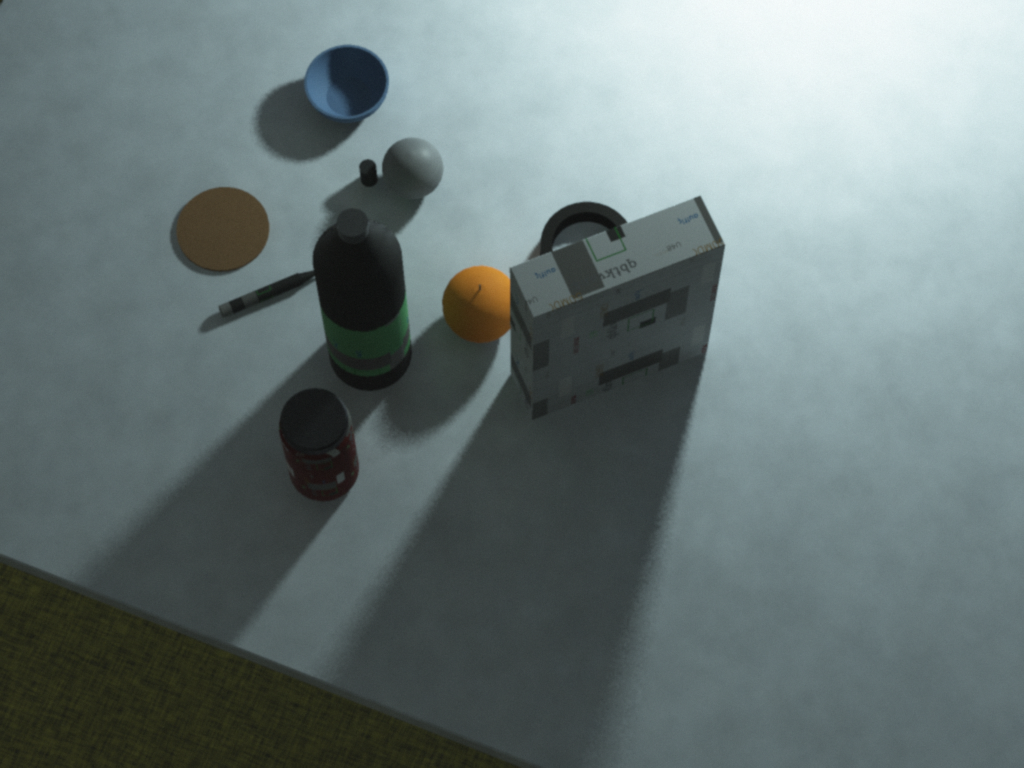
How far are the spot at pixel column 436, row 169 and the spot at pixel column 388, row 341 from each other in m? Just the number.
0.24
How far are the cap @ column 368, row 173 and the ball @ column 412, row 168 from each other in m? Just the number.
0.06
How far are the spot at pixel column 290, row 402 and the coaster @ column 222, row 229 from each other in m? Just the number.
0.31
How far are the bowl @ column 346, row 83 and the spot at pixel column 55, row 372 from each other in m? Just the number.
0.46
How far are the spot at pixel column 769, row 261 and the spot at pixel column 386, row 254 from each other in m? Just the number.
0.49
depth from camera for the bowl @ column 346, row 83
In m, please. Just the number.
2.77
